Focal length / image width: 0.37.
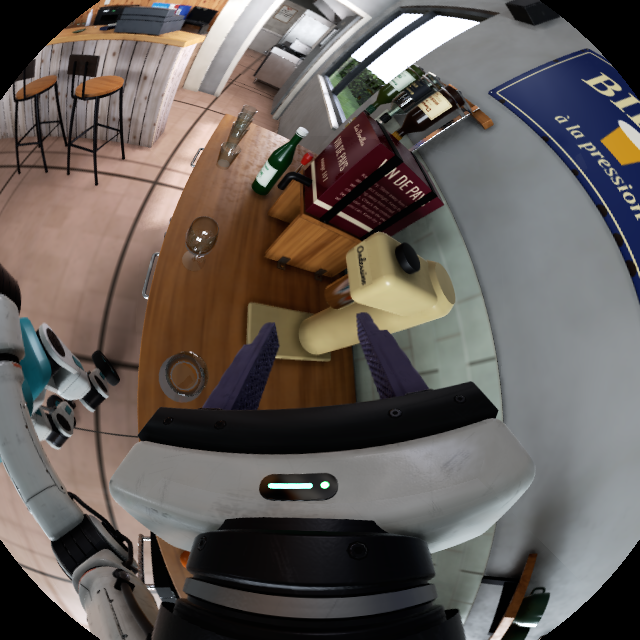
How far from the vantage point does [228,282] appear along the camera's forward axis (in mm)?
573

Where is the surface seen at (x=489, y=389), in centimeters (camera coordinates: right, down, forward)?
(37.5, 15.4, 40.7)

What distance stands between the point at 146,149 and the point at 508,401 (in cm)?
275.5

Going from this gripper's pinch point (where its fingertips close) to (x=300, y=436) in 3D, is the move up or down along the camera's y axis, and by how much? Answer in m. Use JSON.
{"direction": "down", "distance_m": 0.026}

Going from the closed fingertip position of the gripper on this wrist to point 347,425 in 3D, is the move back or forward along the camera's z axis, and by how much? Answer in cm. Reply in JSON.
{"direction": "back", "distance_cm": 14.2}

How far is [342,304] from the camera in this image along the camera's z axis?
0.386m

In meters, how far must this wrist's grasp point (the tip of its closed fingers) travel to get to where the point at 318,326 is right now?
0.362

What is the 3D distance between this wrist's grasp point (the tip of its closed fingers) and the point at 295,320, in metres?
0.443

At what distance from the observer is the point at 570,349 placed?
0.885 ft

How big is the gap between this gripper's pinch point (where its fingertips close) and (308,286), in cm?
54.3

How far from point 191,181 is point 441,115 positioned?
79.7 cm

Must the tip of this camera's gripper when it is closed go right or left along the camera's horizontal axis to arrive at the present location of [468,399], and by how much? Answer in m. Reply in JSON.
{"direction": "right", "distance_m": 0.053}

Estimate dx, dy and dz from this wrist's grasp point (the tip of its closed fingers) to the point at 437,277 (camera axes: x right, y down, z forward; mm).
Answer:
(197, -79, 141)

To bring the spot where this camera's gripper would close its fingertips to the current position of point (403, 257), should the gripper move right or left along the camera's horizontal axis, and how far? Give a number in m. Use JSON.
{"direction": "right", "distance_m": 0.110}

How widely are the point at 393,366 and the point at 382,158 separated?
425 mm

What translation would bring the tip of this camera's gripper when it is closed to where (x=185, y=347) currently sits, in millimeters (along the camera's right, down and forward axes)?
(-299, 53, 255)

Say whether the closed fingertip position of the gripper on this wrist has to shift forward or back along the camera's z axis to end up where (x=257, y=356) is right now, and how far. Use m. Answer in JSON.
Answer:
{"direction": "back", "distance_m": 0.064}

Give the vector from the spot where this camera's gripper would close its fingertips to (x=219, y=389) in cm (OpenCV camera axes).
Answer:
(-4.9, 2.7, -9.9)

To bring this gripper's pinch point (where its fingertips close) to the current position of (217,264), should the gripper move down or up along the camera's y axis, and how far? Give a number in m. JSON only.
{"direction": "up", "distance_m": 0.156}

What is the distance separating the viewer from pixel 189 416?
0.242 feet
